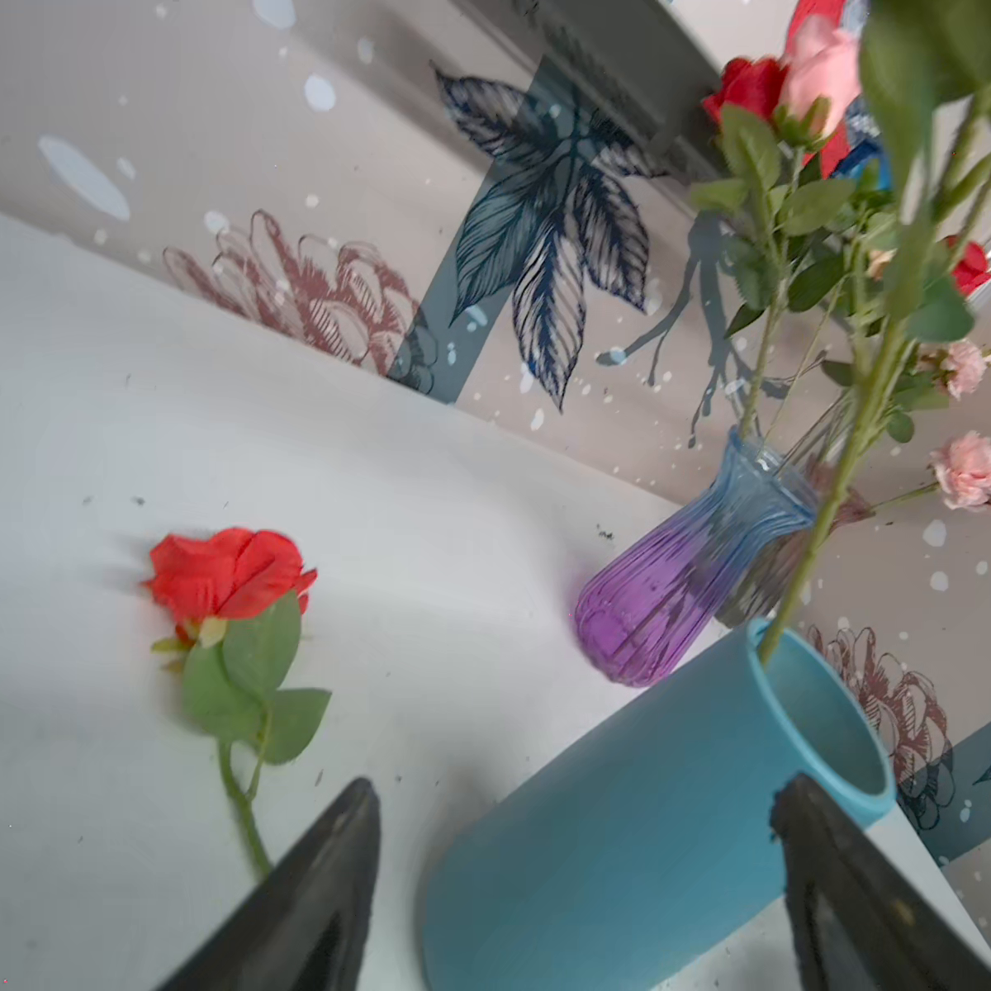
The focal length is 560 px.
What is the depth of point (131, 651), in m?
0.279
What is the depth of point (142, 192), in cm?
47.4
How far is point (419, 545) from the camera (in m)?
0.467
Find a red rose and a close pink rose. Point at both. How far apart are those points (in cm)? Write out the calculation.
Red rose: at (224, 576), depth ~ 28.9 cm
Close pink rose: at (972, 469), depth ~ 55.5 cm
Gap in the image plane ~ 58.1 cm
Depth gap = 55.5 - 28.9 = 26.6 cm
Distance = sqrt(gap in the image plane**2 + depth gap**2) = sqrt(58.1**2 + 26.6**2) = 63.9 cm
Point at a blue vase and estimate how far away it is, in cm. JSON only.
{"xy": [619, 865], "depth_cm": 20.4}
